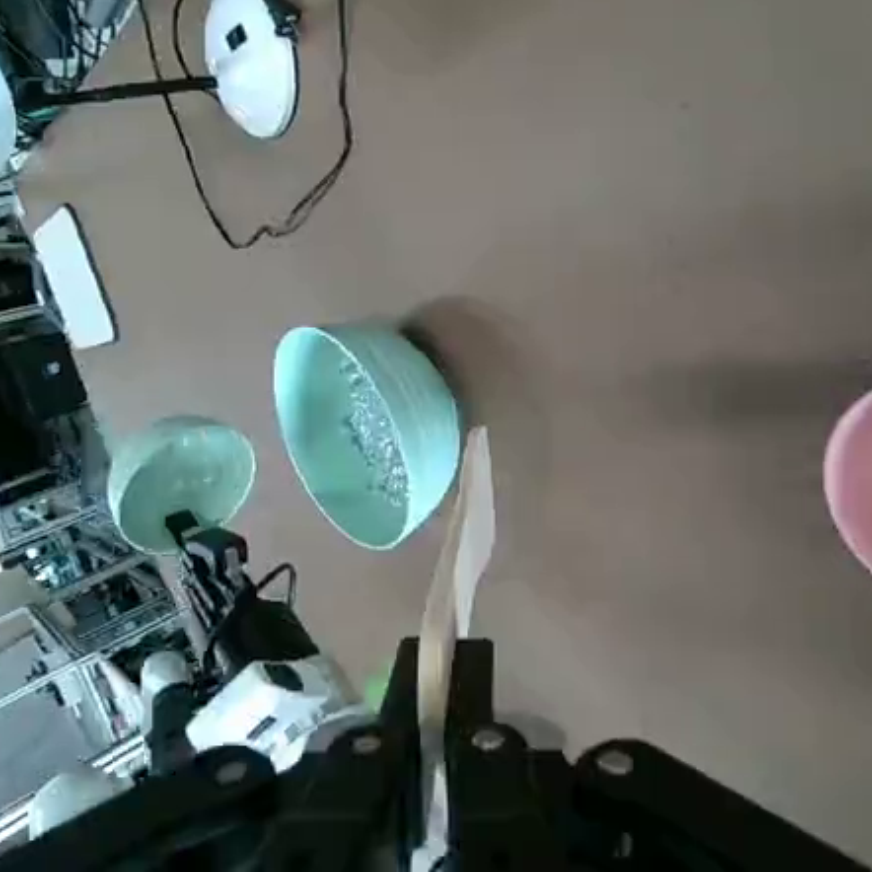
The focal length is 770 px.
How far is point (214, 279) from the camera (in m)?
0.95
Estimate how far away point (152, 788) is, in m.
0.10
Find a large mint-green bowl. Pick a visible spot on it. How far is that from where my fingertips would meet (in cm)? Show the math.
Where the fingertips would meet: pixel (452, 669), depth ≈ 15.6 cm
Large mint-green bowl: pixel (314, 397), depth ≈ 71.0 cm
Forward = object depth - fingertip depth = 71.0 - 15.6 = 55.4 cm
Right of the fingertips ≈ -15.8 cm
Down from the fingertips ≈ -5.9 cm
Straight-line distance = √(forward² + right² + down²) = √(55.4² + (-15.8)² + (-5.9)²) = 57.9 cm
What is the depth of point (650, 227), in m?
0.46
